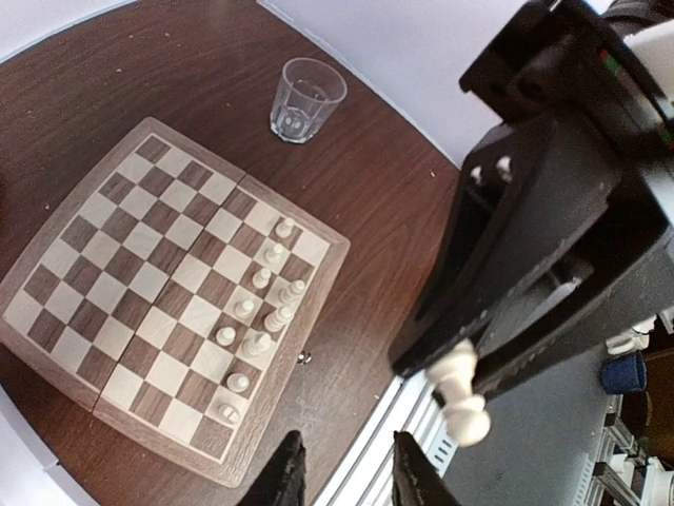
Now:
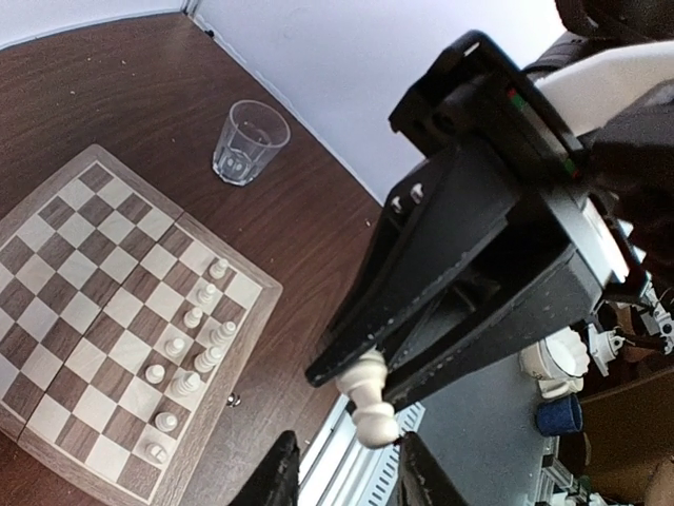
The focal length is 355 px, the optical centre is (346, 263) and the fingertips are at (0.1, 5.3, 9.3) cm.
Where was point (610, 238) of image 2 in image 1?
out of view
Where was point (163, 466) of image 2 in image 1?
[235, 426]
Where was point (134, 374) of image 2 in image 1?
[205, 338]
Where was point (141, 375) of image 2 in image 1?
[212, 338]
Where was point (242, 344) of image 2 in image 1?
[312, 301]
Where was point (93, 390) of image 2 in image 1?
[164, 356]
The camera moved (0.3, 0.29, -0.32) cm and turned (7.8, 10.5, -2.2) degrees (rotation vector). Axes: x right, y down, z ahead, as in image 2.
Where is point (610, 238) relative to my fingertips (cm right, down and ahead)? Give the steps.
Match in image 1: out of view, so can't triangulate
Depth ≈ 8.9 cm
Right of the camera ≈ 8.1 cm
Down from the camera ≈ -0.7 cm
From the fingertips = (right, down, depth) − fingertips = (8.1, -0.7, 8.9) − (0.1, 5.3, 9.3) = (8.0, -6.0, -0.4) cm
Between the fingers? no
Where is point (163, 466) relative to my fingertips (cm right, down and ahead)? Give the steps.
Match in image 1: (235, 426)
Lens distortion: too large to triangulate
Depth ≈ 23.8 cm
Right of the camera ≈ -15.4 cm
Down from the camera ≈ 17.1 cm
From the fingertips = (right, down, depth) − fingertips = (-15.4, 17.1, 23.8) − (0.1, 5.3, 9.3) = (-15.5, 11.8, 14.5) cm
Between the fingers? no
